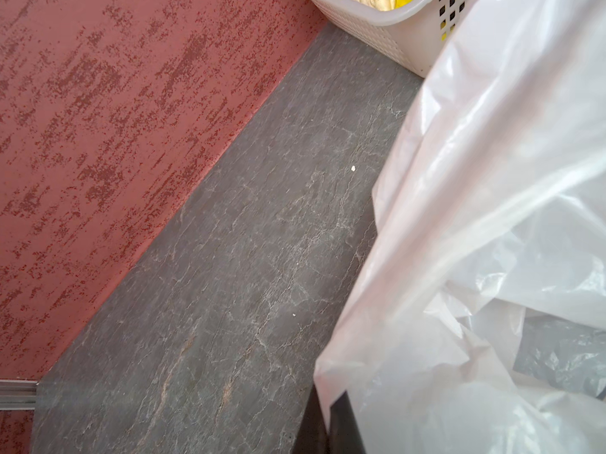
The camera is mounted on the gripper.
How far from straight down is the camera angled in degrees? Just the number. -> 46
